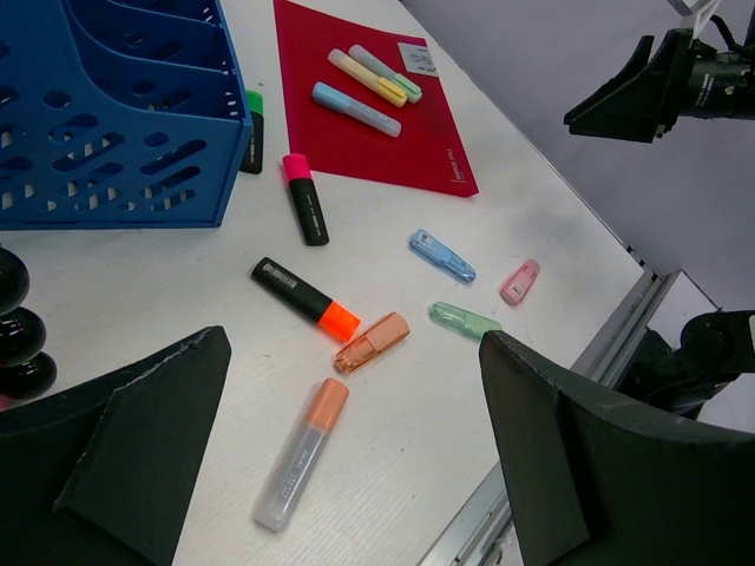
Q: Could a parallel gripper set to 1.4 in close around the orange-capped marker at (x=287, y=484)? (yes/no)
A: yes
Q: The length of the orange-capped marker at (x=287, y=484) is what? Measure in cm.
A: 11.5
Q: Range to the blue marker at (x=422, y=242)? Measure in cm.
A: 51.3
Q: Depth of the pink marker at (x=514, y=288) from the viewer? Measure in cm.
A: 54.3
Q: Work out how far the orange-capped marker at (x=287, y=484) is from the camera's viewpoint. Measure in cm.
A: 33.2
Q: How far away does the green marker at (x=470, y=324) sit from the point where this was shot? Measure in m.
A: 0.482
